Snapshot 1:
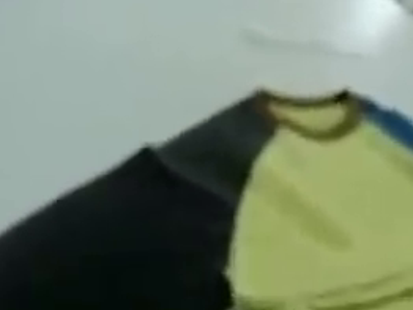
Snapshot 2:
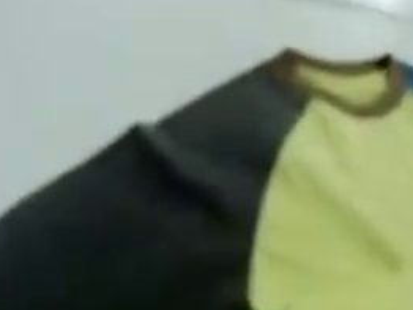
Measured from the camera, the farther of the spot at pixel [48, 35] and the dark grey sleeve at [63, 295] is the spot at pixel [48, 35].
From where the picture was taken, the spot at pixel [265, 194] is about 19cm away.
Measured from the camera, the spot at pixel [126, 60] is 25cm away.
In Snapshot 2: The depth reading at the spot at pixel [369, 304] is 14cm.
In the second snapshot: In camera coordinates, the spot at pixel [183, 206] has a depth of 18cm.
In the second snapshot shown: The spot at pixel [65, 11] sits 29cm from the camera.
